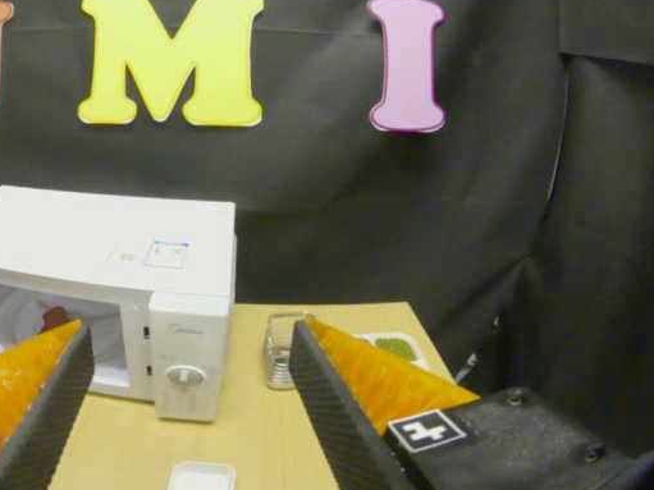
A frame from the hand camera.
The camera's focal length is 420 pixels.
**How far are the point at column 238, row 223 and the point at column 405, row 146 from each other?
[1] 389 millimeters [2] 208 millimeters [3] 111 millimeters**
[1] 389 millimeters

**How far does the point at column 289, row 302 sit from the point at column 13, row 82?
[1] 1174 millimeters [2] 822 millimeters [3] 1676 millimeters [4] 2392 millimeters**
[2] 822 millimeters

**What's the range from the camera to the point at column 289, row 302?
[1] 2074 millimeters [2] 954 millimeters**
[2] 954 millimeters

